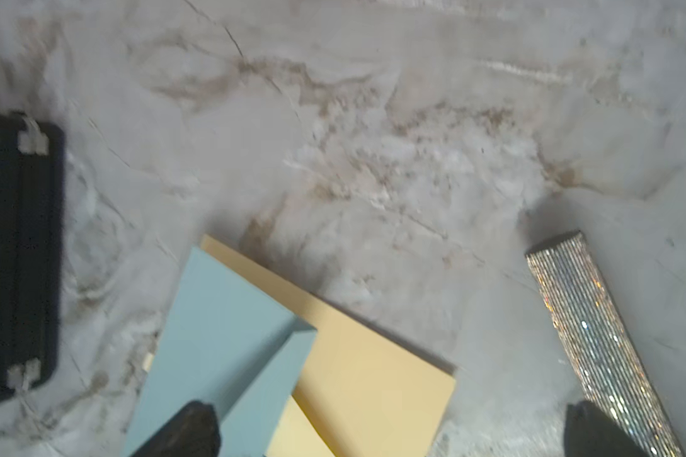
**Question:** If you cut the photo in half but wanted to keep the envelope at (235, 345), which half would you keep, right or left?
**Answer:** left

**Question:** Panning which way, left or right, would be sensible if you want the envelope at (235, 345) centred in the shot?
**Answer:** left

